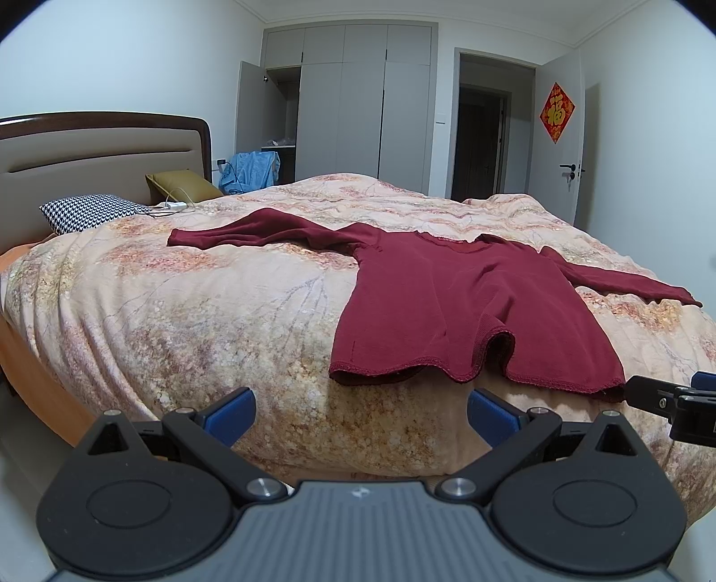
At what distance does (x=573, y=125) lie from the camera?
1906 millimetres

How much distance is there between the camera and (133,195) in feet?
4.550

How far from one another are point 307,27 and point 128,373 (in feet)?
11.936

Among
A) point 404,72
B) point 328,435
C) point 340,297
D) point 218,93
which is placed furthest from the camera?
point 404,72

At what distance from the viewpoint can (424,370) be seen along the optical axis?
289 mm

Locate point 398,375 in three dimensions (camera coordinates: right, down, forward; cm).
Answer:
(3.1, 5.6, 28.3)

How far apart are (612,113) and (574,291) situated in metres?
2.653

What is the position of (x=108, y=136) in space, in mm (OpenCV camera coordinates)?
(-1290, -884, 1144)

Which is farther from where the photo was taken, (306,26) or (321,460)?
(306,26)

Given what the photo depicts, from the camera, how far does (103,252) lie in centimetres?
50.0

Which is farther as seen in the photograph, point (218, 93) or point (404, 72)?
point (404, 72)

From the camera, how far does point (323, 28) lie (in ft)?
7.948

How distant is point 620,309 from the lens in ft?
1.394

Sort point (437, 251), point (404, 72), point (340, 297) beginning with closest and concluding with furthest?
point (340, 297), point (437, 251), point (404, 72)

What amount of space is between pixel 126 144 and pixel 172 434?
1.934 metres

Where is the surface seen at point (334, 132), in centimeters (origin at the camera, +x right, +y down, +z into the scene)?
(-25.8, -170.1, 285.8)

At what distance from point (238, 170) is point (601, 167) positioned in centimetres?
313.1

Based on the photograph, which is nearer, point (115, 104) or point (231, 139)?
point (115, 104)

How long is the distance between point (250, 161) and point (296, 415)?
285.3 centimetres

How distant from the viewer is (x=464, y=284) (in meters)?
0.431

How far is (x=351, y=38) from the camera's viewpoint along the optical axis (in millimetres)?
2443

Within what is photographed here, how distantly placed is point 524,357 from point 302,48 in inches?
140.70

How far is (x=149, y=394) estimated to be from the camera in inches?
11.74
